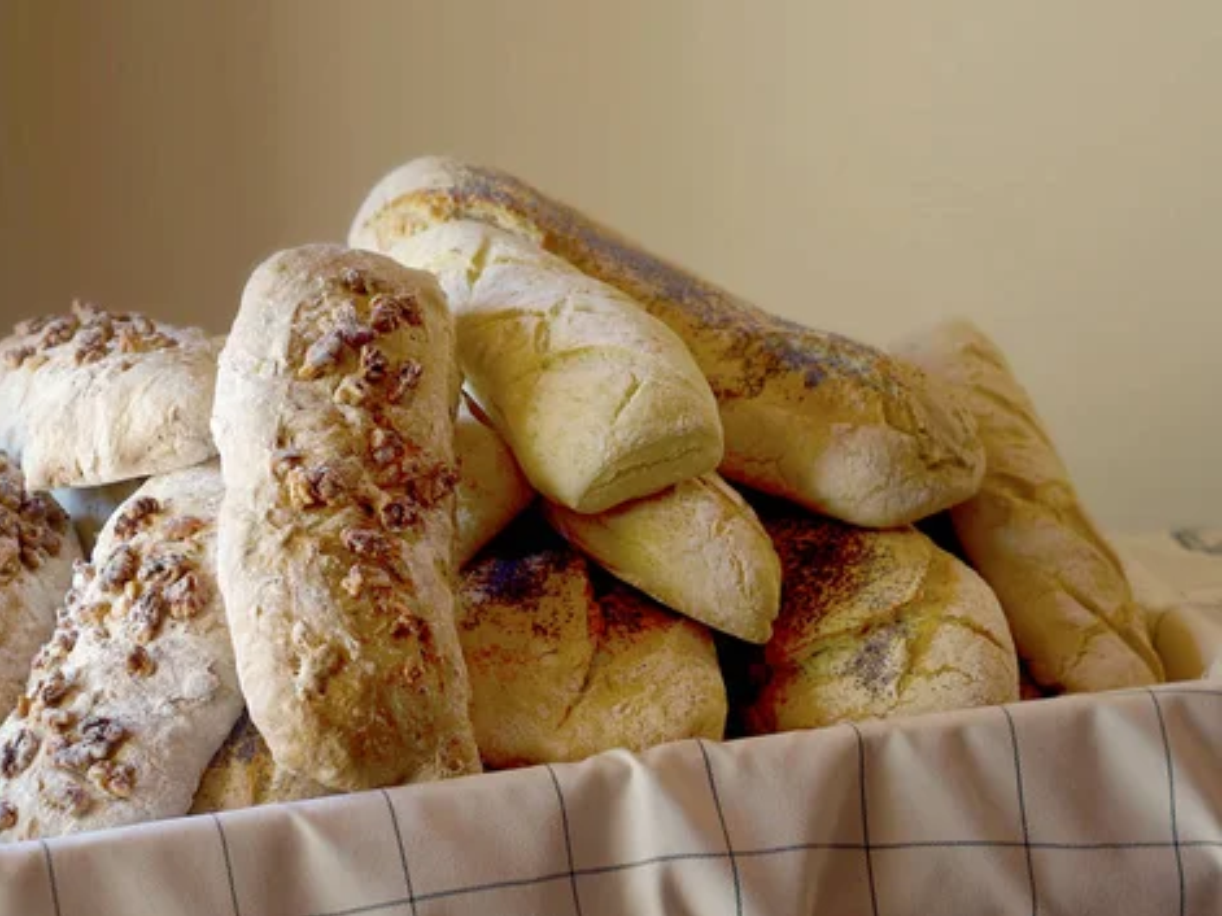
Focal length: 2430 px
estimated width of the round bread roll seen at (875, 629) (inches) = 4
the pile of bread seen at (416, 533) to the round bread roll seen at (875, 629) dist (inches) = 8
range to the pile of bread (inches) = 38
